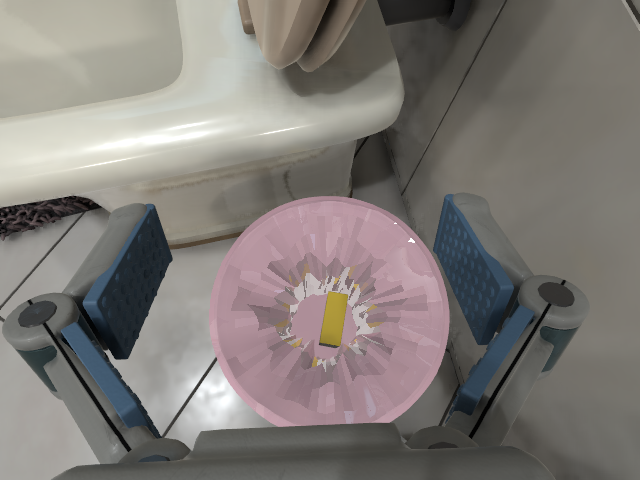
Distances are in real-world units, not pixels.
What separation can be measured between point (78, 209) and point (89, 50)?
0.943ft

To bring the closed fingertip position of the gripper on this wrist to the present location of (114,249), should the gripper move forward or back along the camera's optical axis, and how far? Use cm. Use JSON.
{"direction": "back", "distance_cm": 2.8}

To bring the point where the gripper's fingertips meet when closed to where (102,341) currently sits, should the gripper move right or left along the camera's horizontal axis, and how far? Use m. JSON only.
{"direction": "left", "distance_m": 0.055}

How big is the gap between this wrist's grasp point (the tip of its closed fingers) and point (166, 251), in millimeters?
49

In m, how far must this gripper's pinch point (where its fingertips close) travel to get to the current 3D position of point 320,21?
0.148

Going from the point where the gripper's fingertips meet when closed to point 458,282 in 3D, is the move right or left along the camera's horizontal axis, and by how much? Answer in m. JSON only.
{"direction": "right", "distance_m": 0.049}

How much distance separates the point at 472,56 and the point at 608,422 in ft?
1.120

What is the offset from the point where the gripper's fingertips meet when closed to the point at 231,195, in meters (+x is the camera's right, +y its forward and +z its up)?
(-0.118, 0.406, 0.058)

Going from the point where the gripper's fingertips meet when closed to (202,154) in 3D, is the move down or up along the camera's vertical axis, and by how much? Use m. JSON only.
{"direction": "up", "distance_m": 0.060}

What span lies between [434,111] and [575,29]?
23.7 cm

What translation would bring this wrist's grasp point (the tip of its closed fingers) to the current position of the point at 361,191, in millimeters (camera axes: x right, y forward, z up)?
(81, 562, 83)

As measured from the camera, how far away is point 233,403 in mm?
591

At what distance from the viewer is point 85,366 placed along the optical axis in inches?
3.14

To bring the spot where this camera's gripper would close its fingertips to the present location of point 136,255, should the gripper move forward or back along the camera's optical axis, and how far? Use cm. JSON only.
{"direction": "back", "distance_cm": 2.2}

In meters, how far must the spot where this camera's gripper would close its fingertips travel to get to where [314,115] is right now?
0.178

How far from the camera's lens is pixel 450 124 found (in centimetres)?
45.6

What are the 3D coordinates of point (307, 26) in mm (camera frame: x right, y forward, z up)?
(-7, 205, 113)

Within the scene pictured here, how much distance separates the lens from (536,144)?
316mm

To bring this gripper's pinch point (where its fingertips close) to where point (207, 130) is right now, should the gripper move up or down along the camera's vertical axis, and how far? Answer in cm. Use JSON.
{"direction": "up", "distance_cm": 7.6}

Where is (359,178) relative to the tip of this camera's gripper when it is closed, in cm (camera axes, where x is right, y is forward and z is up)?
(7.8, 56.9, 10.8)
